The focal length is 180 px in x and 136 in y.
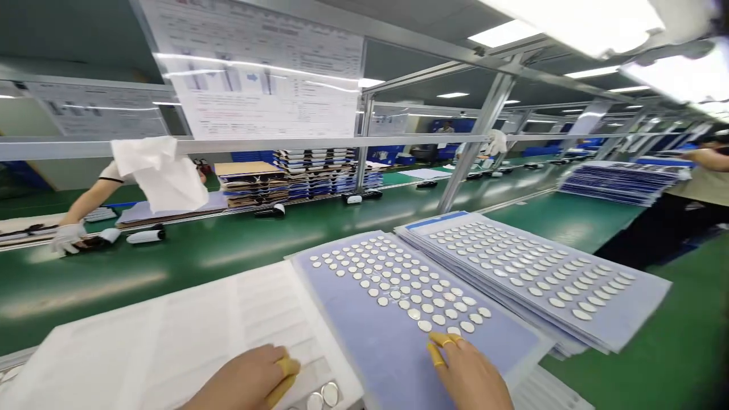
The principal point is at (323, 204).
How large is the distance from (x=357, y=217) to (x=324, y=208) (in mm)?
404

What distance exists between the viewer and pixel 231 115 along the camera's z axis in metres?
0.29

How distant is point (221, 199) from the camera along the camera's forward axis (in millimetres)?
1057

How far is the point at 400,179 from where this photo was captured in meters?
1.95

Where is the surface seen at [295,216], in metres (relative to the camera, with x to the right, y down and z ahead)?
(-0.207, 0.118, 1.300)

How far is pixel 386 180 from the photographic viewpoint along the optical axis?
75.04 inches

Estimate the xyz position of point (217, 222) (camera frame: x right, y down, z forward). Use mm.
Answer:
(-604, 139, 1019)

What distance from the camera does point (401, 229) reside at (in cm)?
74.1

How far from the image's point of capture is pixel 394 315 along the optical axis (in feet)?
1.37

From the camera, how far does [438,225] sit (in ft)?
2.43

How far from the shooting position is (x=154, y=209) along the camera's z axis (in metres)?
0.31

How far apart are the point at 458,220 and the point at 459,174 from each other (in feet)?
0.89

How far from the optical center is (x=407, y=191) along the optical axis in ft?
5.88

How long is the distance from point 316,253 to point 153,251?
2.516 ft

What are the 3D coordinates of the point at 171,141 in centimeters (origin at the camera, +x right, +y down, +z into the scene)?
(-22.3, -12.2, 26.2)

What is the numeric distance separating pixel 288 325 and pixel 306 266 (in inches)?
8.26
